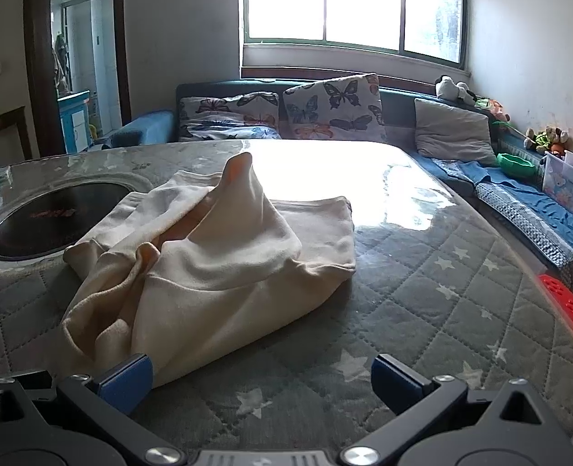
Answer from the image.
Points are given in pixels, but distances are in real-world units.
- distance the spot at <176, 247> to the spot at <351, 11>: 3087 millimeters.
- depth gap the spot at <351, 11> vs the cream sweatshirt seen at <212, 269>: 2255 millimeters.
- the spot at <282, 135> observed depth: 2036 millimeters.
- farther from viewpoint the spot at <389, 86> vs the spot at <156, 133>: The spot at <389, 86>.
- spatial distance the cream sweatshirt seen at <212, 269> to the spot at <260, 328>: 54 millimeters.
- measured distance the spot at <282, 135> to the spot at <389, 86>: 1088 millimeters.
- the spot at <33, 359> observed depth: 183 millimeters.
